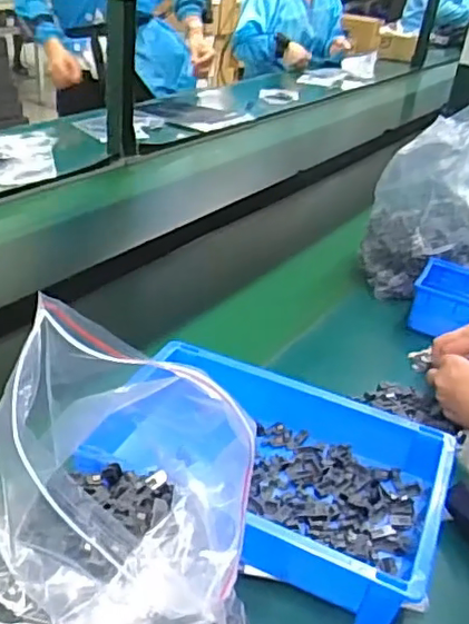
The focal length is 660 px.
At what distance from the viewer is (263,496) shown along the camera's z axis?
0.592m

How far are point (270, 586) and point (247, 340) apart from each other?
0.415 m

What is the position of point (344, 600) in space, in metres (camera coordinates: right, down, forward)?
(0.087, 0.229, 0.502)

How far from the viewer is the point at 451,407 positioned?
2.352 ft

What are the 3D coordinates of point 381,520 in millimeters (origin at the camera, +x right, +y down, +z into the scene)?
(133, 190, 582)

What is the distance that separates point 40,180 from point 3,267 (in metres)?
0.247

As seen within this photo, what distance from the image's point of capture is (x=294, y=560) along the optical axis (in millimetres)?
524

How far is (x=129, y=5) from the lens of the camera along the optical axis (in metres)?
1.354

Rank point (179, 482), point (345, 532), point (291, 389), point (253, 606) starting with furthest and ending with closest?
point (291, 389)
point (345, 532)
point (253, 606)
point (179, 482)

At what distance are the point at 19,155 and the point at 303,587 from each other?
1148 millimetres

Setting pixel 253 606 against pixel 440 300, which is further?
pixel 440 300

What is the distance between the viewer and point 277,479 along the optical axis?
0.614 meters

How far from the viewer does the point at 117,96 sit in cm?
143.8

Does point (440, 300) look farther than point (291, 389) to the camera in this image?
Yes

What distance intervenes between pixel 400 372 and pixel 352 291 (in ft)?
0.710

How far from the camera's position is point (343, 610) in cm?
50.7

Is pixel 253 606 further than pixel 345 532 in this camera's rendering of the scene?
No

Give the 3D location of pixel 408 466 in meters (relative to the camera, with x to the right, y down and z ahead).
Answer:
(0.172, 0.155, 0.645)

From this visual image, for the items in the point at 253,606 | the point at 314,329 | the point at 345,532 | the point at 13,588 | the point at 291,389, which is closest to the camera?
the point at 13,588

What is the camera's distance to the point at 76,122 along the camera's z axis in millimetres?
1840

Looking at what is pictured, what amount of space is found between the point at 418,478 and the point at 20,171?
3.438 ft

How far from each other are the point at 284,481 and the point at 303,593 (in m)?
0.117

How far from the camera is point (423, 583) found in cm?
47.3
